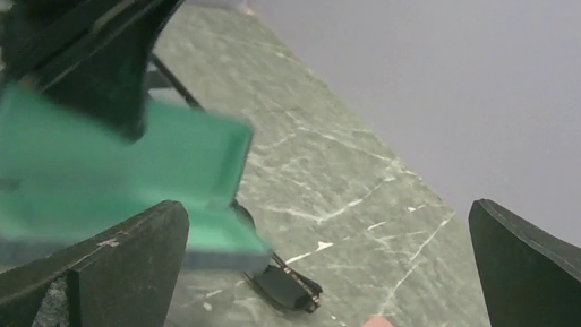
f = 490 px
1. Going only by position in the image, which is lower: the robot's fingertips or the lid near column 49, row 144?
the robot's fingertips
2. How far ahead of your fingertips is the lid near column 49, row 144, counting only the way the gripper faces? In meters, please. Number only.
0.099
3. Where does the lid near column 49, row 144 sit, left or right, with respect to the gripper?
left
